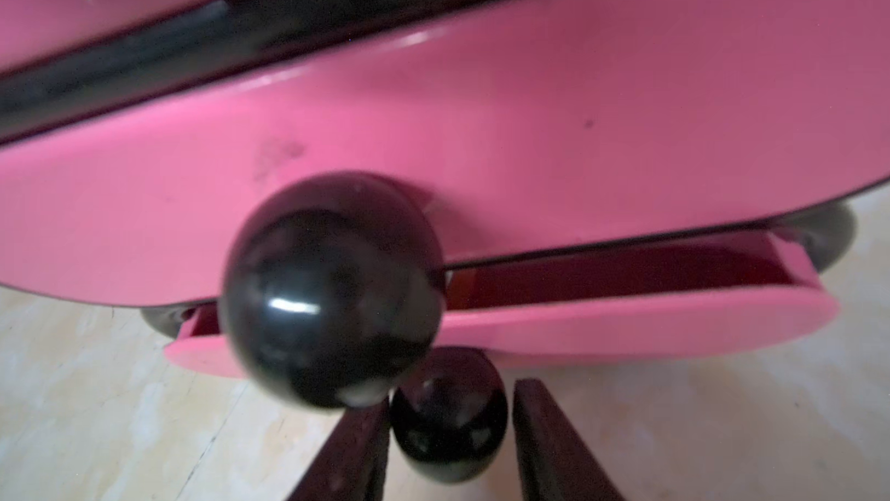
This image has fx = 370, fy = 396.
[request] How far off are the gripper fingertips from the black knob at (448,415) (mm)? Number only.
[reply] 10
